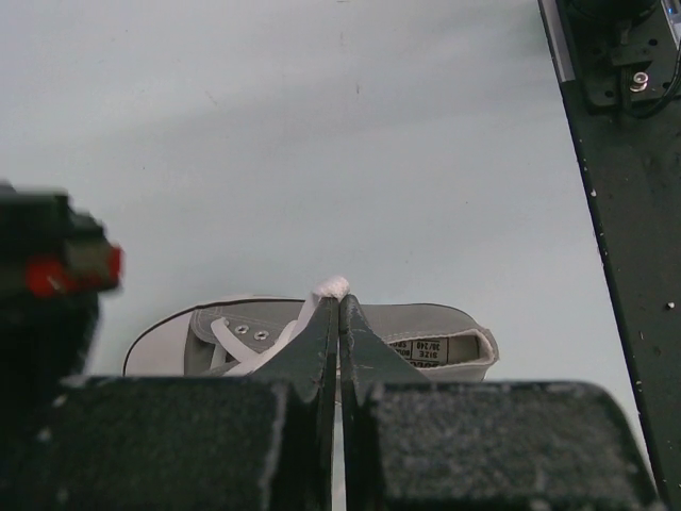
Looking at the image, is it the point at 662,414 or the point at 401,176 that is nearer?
the point at 662,414

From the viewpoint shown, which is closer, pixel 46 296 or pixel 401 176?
pixel 46 296

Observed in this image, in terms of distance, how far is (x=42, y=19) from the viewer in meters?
0.477

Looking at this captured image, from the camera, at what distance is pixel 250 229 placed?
0.352m

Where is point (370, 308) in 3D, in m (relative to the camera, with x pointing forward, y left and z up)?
(0.284, -0.018, -0.034)

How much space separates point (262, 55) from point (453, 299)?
11.66 inches

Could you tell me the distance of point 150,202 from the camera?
37.8cm

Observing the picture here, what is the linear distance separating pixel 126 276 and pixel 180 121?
0.155m

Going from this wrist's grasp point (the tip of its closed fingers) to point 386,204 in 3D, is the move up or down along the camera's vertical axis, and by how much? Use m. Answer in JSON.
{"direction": "up", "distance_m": 0.061}

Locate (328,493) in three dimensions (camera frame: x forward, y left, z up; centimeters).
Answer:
(7.7, 0.3, -4.4)

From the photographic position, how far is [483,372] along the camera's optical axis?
23.2cm

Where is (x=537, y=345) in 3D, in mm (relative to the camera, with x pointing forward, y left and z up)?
(288, -135, -60)

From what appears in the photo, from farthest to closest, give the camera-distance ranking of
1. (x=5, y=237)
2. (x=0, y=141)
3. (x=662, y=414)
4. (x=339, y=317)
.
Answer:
(x=0, y=141)
(x=662, y=414)
(x=339, y=317)
(x=5, y=237)

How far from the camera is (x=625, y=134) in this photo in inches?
12.54

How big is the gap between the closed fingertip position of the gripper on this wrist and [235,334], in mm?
148

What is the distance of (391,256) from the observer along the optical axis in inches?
12.74

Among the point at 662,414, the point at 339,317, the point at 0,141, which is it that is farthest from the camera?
the point at 0,141

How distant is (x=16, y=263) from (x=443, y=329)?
20.5 centimetres

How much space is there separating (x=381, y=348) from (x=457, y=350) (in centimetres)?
19.5

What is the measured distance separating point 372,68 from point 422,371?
0.905 feet

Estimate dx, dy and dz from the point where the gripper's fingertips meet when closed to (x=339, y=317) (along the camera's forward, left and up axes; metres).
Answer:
(-0.025, -0.001, 0.000)

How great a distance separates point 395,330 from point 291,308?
81mm

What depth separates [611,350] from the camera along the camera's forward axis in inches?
10.99

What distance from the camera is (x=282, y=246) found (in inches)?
13.45

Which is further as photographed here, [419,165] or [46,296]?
[419,165]

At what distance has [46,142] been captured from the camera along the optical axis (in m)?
0.420

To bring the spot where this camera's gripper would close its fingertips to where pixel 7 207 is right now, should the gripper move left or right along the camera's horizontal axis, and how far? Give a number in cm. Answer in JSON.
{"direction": "left", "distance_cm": 6.3}
